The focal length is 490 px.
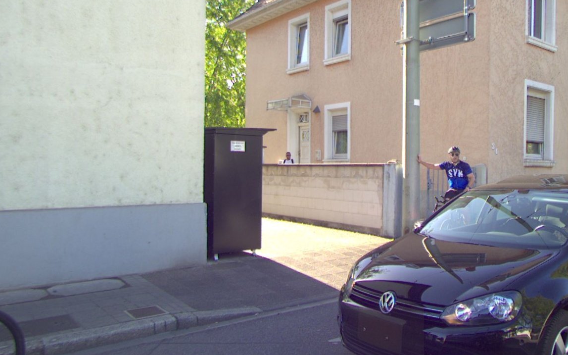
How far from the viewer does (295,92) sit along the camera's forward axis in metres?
18.3

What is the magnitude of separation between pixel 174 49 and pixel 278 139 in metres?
12.2

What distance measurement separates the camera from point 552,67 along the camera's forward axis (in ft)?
44.2

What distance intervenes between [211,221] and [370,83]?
9.05m

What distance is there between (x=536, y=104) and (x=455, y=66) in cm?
288

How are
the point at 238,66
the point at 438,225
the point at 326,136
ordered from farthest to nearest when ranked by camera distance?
the point at 238,66 → the point at 326,136 → the point at 438,225

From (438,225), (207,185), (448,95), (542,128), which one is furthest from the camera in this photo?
(542,128)

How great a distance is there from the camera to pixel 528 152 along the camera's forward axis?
13.1 metres

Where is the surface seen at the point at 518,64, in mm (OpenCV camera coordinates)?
(6127, -2854, 12356)

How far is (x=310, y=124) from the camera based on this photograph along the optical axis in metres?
17.5

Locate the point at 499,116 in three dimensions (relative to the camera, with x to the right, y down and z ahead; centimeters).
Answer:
(541, -147, 1191)

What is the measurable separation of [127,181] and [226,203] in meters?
1.53

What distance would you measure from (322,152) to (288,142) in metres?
2.08

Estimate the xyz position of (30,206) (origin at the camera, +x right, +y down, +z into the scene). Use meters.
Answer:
(-2.99, 0.32, 6.11)

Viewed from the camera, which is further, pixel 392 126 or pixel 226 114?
pixel 226 114

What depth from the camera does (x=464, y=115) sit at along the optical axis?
485 inches

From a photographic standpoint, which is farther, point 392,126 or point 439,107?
point 392,126

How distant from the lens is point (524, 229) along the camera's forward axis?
16.4ft

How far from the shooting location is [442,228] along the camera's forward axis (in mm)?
4543

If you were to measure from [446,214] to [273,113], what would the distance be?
1523 cm

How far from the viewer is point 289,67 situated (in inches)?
724

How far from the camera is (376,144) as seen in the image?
1489cm

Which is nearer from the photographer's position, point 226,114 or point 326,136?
point 326,136
